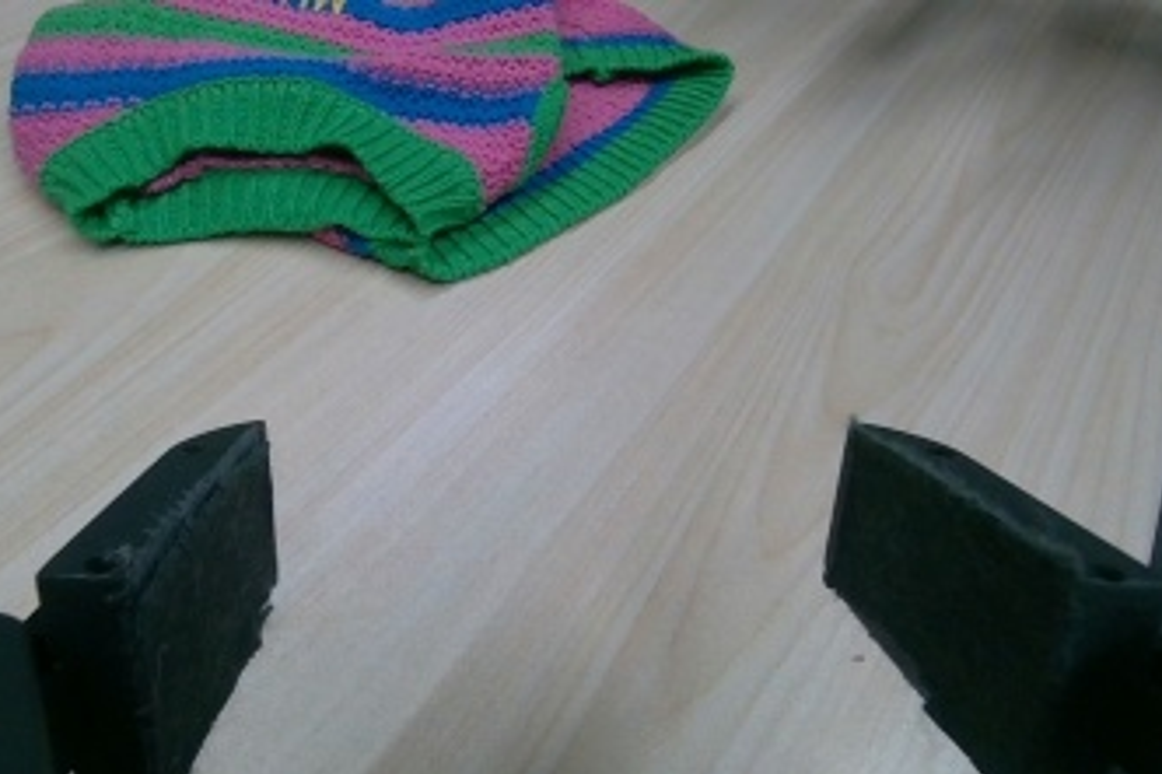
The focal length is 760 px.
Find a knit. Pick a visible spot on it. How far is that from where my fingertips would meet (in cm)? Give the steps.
Where the fingertips would meet: pixel (551, 471), depth ~ 11.4 cm
Knit: pixel (418, 131), depth ~ 21.1 cm
Forward = object depth - fingertip depth = 21.1 - 11.4 = 9.7 cm
Right of the fingertips ~ -2.9 cm
Down from the fingertips ~ -8.8 cm
Distance = sqrt(forward**2 + right**2 + down**2) = sqrt(9.7**2 + (-2.9)**2 + (-8.8)**2) = 13.4 cm
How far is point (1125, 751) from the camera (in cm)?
6.3
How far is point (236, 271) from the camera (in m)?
0.202
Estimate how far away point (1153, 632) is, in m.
0.061
